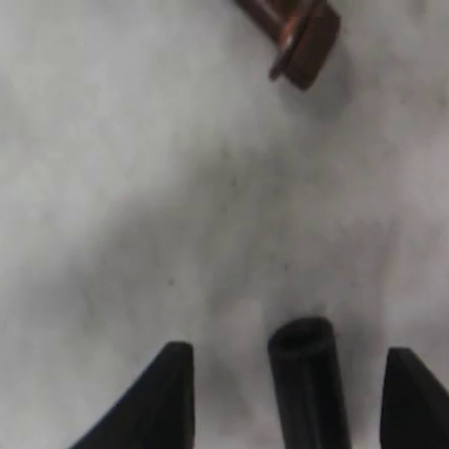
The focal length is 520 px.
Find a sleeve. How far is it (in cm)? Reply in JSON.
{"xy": [310, 411], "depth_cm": 12.2}
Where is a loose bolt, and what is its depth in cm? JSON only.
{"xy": [304, 41], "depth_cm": 10.4}
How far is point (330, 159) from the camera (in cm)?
12.3
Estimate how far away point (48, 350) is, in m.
0.125
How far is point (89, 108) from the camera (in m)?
0.112
